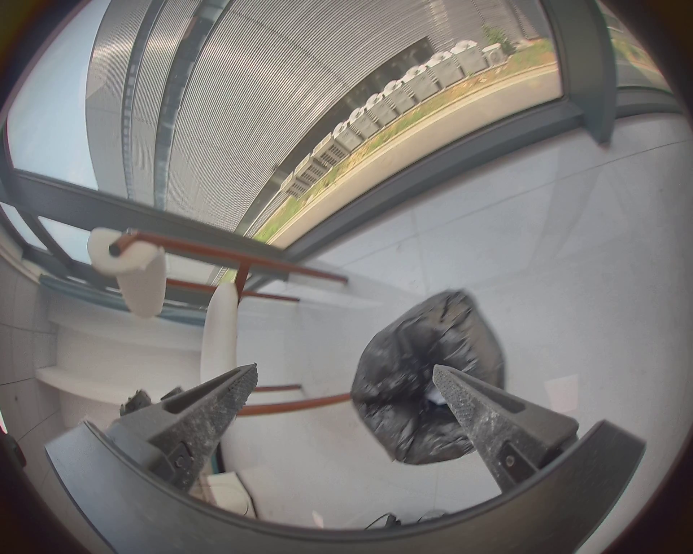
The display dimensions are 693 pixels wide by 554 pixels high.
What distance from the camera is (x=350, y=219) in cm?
72.0

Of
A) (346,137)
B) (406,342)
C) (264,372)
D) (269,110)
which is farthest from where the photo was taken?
(264,372)

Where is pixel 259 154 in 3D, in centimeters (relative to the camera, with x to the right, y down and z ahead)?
(-28.1, -39.7, 50.6)

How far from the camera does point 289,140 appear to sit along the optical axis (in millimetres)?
478

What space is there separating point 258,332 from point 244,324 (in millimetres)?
353

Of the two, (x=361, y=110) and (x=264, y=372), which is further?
(x=264, y=372)

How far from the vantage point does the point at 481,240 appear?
1.380 ft

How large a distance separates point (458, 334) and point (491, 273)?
281mm

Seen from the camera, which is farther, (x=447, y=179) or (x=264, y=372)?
(x=264, y=372)

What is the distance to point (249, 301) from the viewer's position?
1511 mm

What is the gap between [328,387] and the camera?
68.1cm

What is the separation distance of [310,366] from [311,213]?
69.0 centimetres

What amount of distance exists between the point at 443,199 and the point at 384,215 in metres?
0.222

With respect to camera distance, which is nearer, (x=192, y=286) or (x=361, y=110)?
(x=361, y=110)

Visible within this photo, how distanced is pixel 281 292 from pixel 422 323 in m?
0.994

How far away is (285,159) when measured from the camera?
0.541 meters

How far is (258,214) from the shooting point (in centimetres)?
79.1

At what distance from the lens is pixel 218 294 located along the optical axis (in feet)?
1.512

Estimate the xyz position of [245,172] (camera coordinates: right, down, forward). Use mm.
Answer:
(-358, -373, 567)

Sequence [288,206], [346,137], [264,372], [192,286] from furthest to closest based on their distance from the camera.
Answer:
[264,372], [288,206], [192,286], [346,137]

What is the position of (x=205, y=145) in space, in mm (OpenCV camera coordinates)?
(-446, -417, 425)

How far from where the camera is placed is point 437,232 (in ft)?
1.683

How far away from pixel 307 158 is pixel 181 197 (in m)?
0.583
